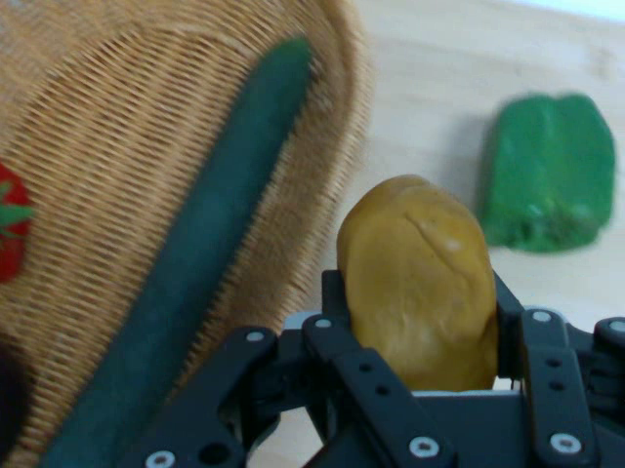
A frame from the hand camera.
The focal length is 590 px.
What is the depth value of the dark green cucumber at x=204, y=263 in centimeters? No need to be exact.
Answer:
About 30 cm
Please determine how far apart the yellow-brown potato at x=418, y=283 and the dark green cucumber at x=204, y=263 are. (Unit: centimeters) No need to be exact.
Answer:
About 17 cm
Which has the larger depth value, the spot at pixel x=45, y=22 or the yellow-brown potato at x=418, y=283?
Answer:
The spot at pixel x=45, y=22
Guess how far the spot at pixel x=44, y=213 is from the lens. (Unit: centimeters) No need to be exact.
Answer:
About 35 cm
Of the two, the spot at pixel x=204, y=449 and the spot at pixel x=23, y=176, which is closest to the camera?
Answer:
The spot at pixel x=204, y=449
